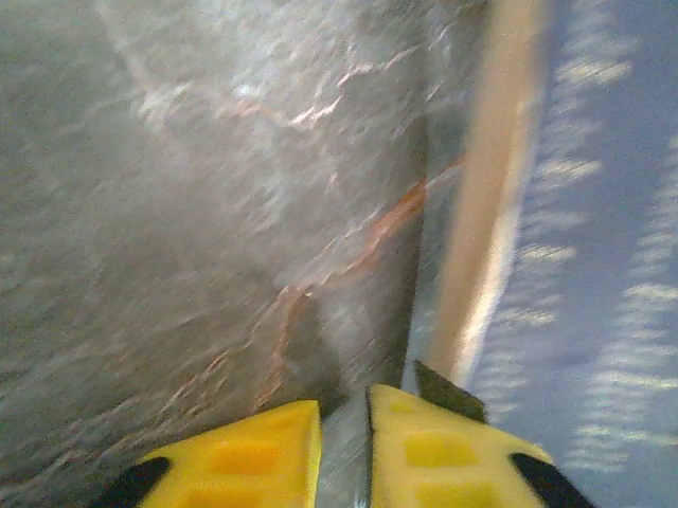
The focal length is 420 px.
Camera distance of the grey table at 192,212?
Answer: approximately 6.7cm
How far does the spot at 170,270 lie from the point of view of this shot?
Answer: approximately 6.7cm
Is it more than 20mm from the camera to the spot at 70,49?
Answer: yes
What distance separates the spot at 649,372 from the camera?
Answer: approximately 12.8cm
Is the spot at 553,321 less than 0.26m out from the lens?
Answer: yes
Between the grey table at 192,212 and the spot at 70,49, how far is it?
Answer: approximately 2.7cm
